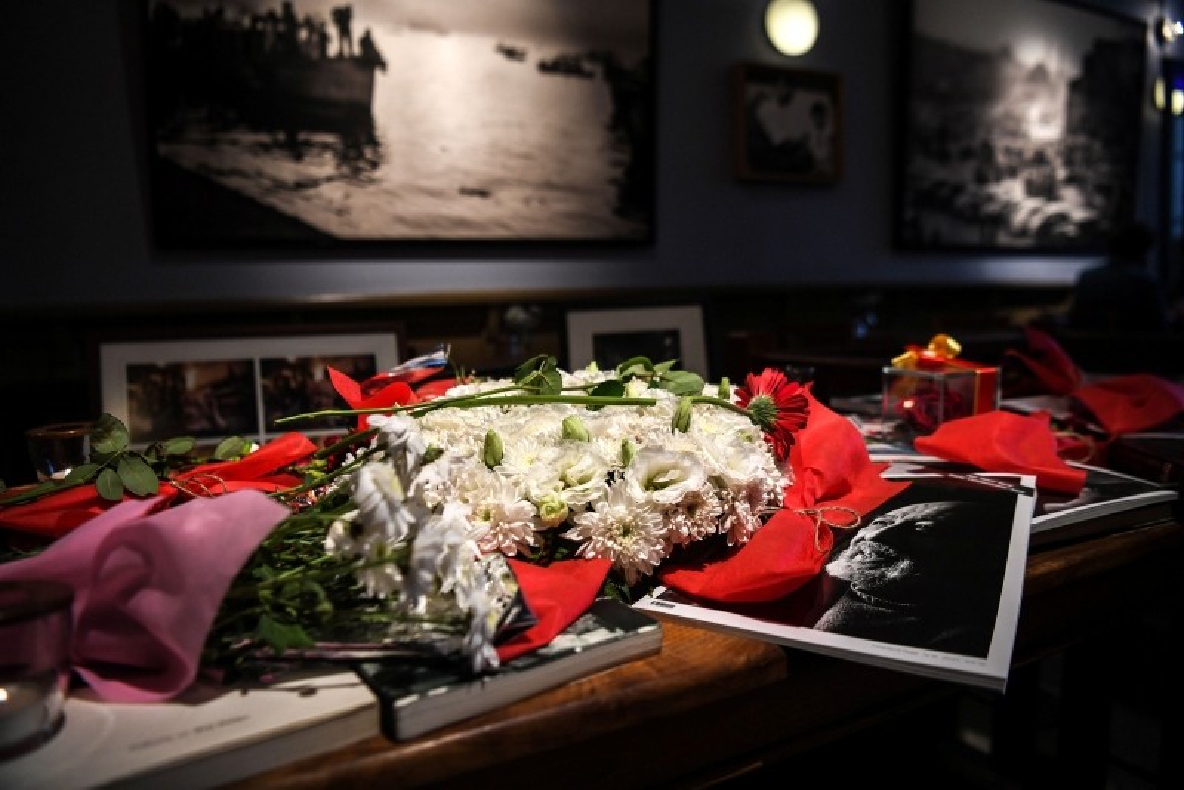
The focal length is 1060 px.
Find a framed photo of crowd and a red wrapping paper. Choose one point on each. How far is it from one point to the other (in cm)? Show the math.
Framed photo of crowd: pixel (233, 383), depth ≈ 153.7 cm
Red wrapping paper: pixel (796, 530), depth ≈ 75.0 cm
Difference across the image ≈ 67.8 cm
Depth difference = 153.7 − 75.0 = 78.7 cm
Distance = √(difference across the image² + depth difference²) = √(67.8² + 78.7²) = 103.9 cm
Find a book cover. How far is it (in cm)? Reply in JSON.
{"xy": [905, 585], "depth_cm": 70.6}
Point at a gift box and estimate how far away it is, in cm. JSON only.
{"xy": [934, 389], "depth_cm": 108.3}
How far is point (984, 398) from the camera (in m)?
1.089
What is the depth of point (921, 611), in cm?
67.6
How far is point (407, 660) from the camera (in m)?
0.595
